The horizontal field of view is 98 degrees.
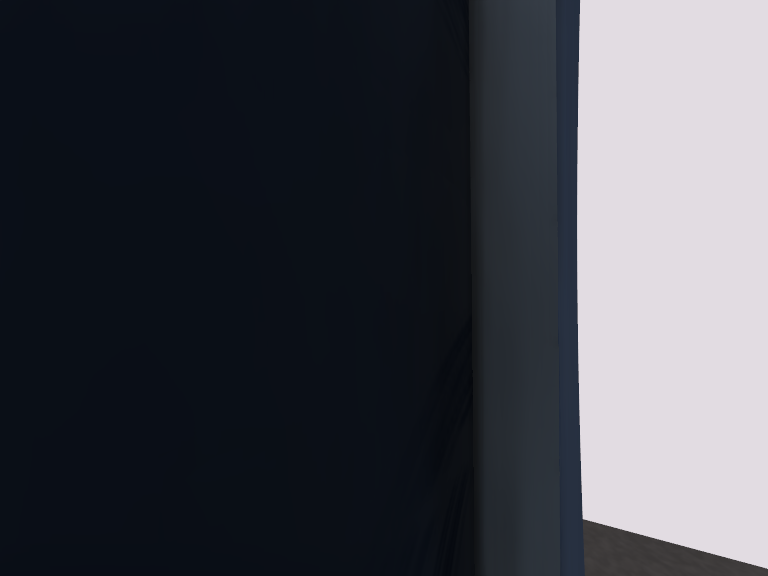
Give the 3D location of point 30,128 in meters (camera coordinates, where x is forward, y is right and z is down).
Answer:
(0.113, -0.120, -0.054)

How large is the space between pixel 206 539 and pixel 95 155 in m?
0.184

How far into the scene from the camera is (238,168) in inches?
7.39

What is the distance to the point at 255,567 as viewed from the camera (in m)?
0.196

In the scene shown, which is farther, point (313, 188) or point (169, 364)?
point (313, 188)

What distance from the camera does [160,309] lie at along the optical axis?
0.493 feet

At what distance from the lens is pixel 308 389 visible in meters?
0.239

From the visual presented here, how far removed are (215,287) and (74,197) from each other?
0.217ft

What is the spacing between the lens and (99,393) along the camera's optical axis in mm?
130

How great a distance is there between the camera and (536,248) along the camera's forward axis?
63.7 centimetres

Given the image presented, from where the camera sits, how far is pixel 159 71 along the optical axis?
0.151m

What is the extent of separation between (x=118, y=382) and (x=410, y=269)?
1.020ft

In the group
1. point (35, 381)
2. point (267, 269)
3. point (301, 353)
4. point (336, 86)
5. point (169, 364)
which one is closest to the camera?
point (35, 381)

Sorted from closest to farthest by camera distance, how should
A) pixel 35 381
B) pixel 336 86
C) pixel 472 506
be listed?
1. pixel 35 381
2. pixel 336 86
3. pixel 472 506

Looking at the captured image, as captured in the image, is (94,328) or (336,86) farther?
(336,86)

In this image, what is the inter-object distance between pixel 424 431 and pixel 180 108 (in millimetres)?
425

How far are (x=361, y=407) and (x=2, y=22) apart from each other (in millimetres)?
294

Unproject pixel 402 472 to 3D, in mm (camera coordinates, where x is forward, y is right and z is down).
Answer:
(381, 21, 211)

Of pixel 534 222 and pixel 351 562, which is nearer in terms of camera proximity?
pixel 351 562

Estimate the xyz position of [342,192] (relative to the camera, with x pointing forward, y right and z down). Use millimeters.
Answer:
(278, -35, -80)

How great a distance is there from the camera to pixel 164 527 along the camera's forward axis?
151 mm

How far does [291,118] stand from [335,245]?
3.71 inches

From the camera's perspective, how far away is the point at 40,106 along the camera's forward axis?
11.6cm
